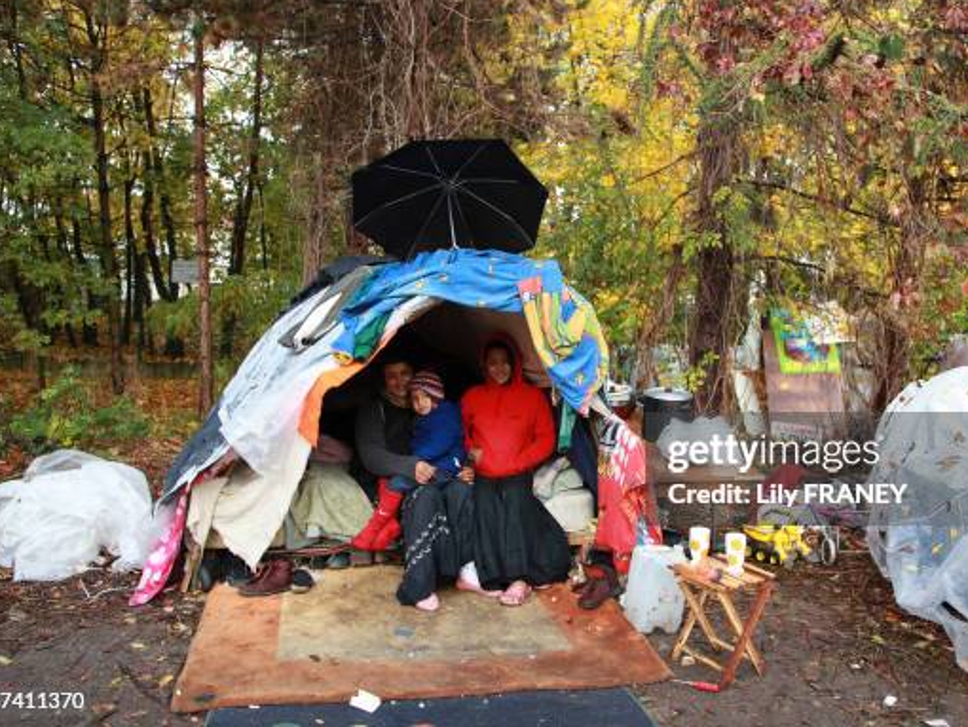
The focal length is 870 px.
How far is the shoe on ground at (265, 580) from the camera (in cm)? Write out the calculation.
Opposite edges: (238, 587), (292, 577)
Real span ~ 27.0 cm
Span in the image = sqrt((292 - 238)**2 + (587 - 577)**2) = 55 px
Distance from the camera = focal length * real span / span in the image = 870 * 27.0 / 55 = 427.1 cm
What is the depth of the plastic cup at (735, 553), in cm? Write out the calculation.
Opposite edges: (735, 531), (735, 576)
Real span ~ 18.6 cm
Span in the image = 576 - 531 = 45 px
Distance from the camera = focal length * real span / span in the image = 870 * 18.6 / 45 = 359.6 cm
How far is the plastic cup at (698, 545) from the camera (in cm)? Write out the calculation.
Opposite edges: (699, 525), (698, 563)
Real span ~ 16.2 cm
Span in the image = sqrt((699 - 698)**2 + (563 - 525)**2) = 38 px
Distance from the camera = focal length * real span / span in the image = 870 * 16.2 / 38 = 370.9 cm
